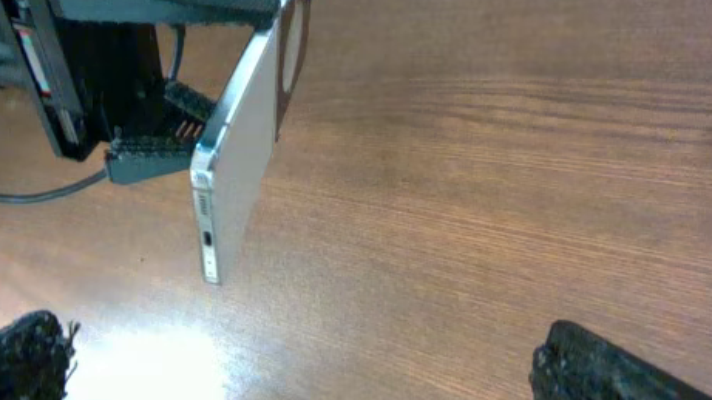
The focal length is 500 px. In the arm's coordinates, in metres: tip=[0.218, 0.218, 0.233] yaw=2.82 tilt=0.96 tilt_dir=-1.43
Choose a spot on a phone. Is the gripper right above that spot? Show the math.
Phone: pixel (233, 152)
Going straight down, the gripper lands at: (535, 358)
Gap right in the picture ≈ -0.049 m
Gap up in the picture ≈ 0.062 m
Picture right, in the arm's axes = (cos(yaw), sin(yaw)) = (cos(2.82), sin(2.82)) = (-0.949, 0.316)
Picture up, in the arm's axes = (-sin(yaw), cos(yaw)) = (-0.316, -0.949)
Move = gap right * picture right + gap up * picture up = -0.049 * (-0.949, 0.316) + 0.062 * (-0.316, -0.949) = (0.027, -0.074) m
Target = tip + move = (0.218, 0.218) + (0.027, -0.074) = (0.245, 0.144) m
Distance to move = sqrt(0.027^2 + (-0.074)^2) = 0.079 m
Lined up (within 0.02 m)? 0.079 >= 0.02, so no
